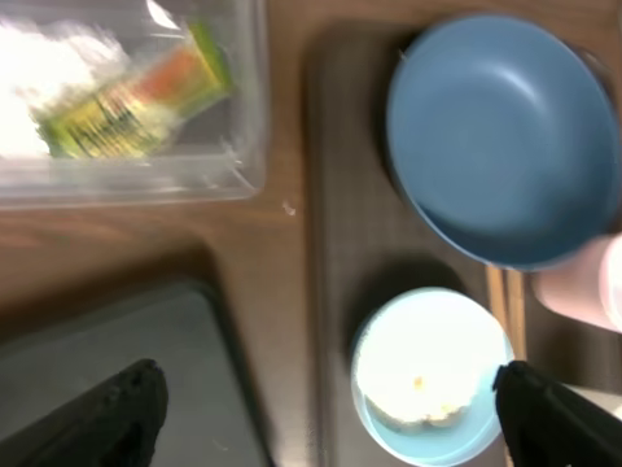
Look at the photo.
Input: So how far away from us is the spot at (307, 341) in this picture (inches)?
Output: Depth: 12.7 in.
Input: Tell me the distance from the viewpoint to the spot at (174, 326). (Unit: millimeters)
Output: Looks like 303 mm.
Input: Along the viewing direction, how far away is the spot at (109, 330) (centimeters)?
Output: About 29.5 cm.
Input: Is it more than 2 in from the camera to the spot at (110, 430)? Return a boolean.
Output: true
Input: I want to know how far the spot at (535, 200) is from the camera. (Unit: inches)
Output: I'd estimate 14.0 in.
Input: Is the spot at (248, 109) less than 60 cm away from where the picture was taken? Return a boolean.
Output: true
